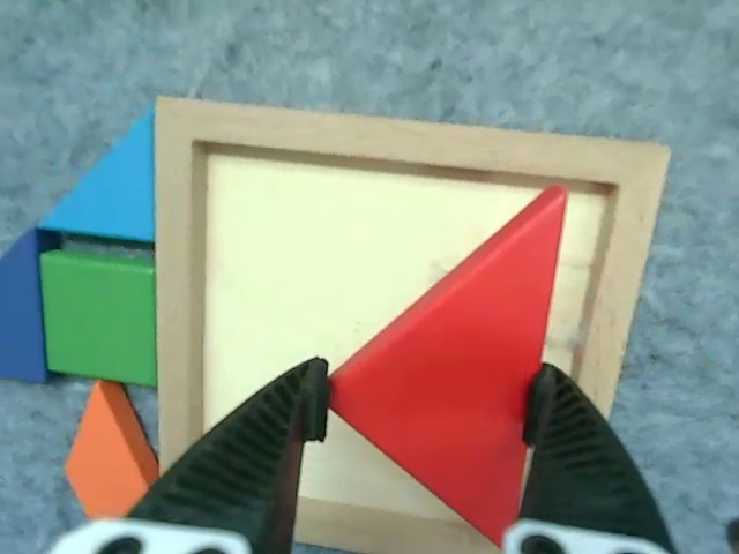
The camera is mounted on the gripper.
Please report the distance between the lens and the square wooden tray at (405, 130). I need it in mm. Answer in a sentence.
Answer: The depth is 121 millimeters.
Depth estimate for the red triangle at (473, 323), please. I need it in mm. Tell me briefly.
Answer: Around 113 millimeters.
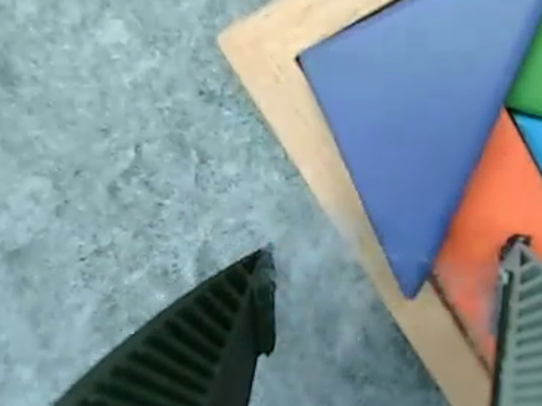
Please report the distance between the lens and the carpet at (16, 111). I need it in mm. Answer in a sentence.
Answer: The depth is 129 millimeters.
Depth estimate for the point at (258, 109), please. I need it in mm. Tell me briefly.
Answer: Around 124 millimeters.
